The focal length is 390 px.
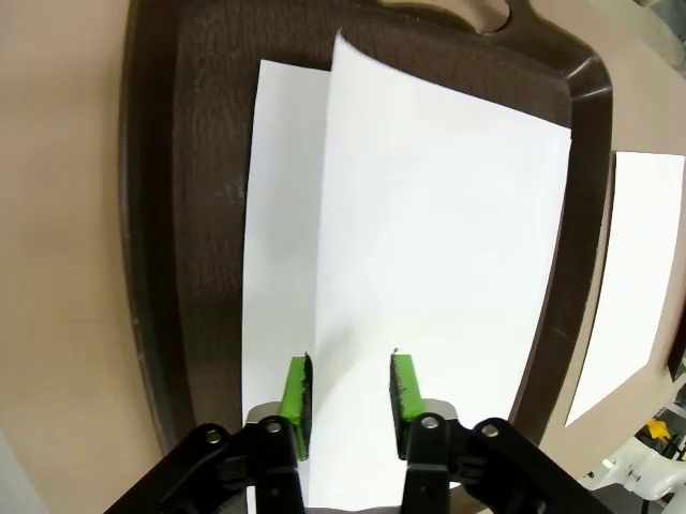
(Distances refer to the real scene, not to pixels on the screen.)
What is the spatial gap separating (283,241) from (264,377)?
0.240 ft

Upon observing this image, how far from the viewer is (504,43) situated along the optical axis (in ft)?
0.621

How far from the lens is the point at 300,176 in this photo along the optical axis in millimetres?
171

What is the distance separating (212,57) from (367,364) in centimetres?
17.8

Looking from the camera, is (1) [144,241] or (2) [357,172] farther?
(2) [357,172]

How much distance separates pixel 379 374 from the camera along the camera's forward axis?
22.4cm

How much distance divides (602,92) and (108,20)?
296 mm

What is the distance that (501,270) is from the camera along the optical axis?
0.784 feet

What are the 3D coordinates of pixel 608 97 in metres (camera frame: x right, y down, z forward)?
(0.182, -0.123, 0.209)

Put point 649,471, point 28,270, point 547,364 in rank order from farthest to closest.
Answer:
point 649,471 > point 547,364 > point 28,270

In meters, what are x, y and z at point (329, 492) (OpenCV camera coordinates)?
(-0.014, 0.155, 0.241)

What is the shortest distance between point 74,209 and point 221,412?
127 mm

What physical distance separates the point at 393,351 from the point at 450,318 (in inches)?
1.67

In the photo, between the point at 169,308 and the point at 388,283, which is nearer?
the point at 169,308

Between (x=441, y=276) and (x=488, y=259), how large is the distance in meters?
0.037

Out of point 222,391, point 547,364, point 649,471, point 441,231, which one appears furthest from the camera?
point 649,471

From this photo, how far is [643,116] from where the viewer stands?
278 millimetres

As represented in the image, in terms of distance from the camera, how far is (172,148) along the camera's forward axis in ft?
0.477

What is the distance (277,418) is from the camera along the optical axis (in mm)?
103

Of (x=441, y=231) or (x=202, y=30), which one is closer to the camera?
(x=202, y=30)

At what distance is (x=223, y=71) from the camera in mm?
144

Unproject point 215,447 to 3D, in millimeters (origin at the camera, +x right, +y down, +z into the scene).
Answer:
(-34, 45, 89)

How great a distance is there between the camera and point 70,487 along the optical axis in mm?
164
